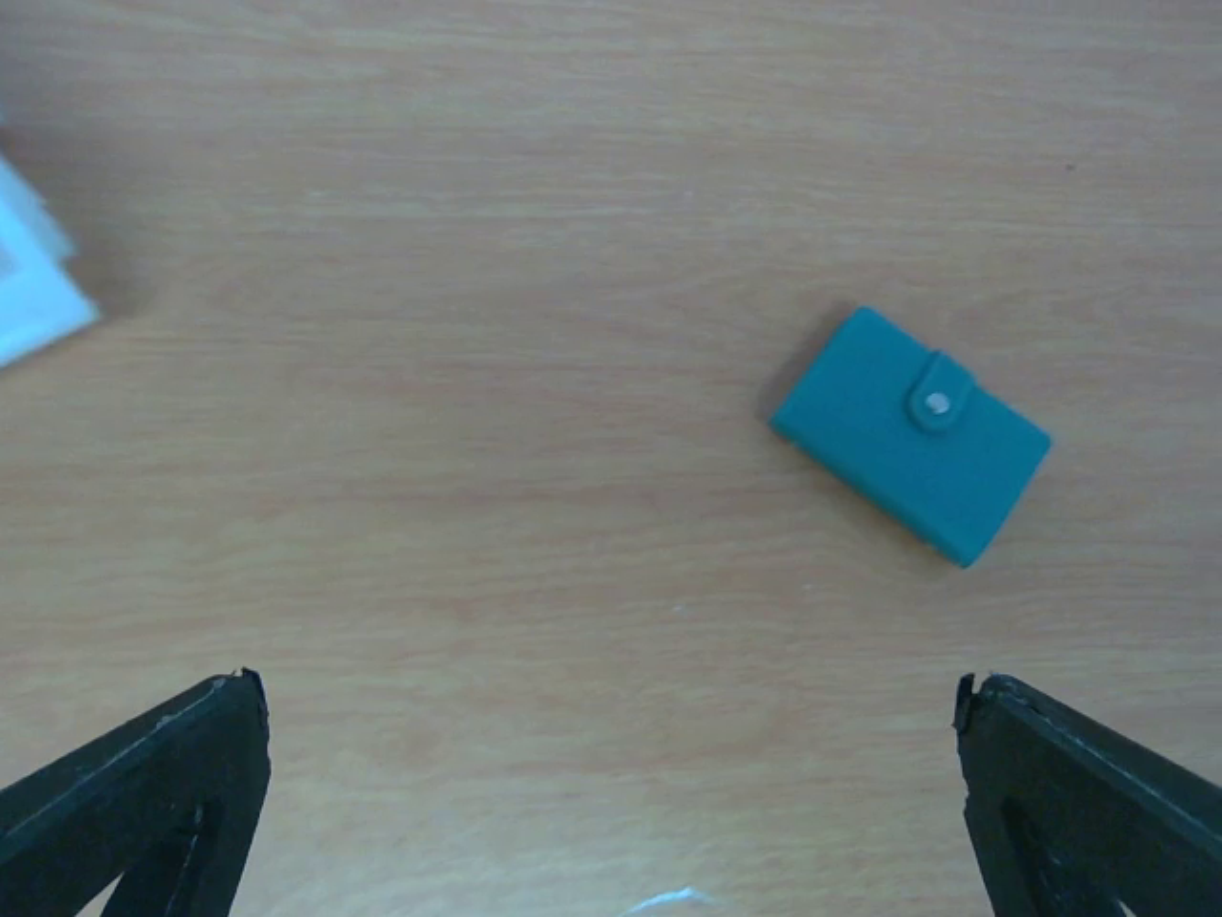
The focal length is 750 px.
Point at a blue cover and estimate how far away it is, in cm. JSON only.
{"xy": [884, 409], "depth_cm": 32.8}
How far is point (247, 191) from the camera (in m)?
0.36
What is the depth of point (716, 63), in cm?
40.9
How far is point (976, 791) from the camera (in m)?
0.09
